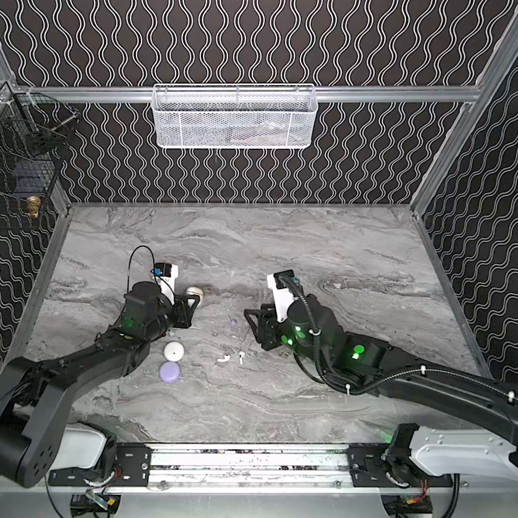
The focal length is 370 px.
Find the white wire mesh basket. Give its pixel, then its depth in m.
(264, 120), 0.967 m
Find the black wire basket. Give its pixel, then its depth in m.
(7, 172), 0.952 m
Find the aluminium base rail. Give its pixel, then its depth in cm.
(170, 467), 77.3 cm
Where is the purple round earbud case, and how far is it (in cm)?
(170, 370), 87.4 cm
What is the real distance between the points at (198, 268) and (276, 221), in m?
0.309
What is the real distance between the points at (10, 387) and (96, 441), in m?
0.241
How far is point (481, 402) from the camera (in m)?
0.464
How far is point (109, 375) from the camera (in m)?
0.601
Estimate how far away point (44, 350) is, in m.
0.925
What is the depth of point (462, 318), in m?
1.029
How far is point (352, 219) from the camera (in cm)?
120.0
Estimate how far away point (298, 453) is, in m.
0.792
